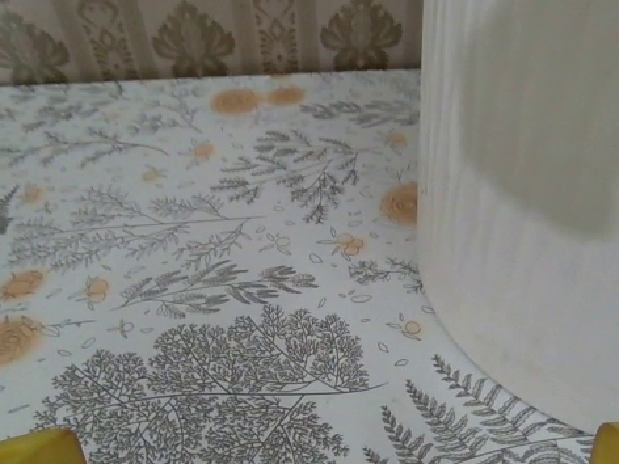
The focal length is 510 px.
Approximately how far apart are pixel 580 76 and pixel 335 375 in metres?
0.17

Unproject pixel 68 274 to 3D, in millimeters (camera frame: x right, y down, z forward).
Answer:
(-139, 25, 299)

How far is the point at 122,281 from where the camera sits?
294mm

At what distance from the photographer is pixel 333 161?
35.9 centimetres

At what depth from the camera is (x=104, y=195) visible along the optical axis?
348 mm

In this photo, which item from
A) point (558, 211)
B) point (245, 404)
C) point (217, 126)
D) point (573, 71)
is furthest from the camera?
point (217, 126)

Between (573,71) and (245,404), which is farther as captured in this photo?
(245,404)

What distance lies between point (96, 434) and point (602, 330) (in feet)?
0.70

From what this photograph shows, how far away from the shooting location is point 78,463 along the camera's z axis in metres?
0.09

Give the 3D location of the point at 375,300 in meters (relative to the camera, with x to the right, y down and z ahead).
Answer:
(0.036, 0.037, 0.272)

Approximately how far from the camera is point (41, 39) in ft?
1.45

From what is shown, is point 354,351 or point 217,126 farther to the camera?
point 217,126

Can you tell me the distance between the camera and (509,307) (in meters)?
0.19

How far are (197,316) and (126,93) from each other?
0.25 metres

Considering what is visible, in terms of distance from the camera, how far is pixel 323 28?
435 mm

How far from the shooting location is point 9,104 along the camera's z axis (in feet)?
1.44

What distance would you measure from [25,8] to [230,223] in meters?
0.27

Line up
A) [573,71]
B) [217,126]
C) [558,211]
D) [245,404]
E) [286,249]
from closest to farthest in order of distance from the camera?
1. [573,71]
2. [558,211]
3. [245,404]
4. [286,249]
5. [217,126]

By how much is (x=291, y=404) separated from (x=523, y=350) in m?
0.10

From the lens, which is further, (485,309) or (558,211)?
(485,309)

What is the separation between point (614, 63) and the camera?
0.12 meters

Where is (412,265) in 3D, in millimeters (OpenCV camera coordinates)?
(58, 19, 288)

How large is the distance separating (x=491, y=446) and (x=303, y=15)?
354mm
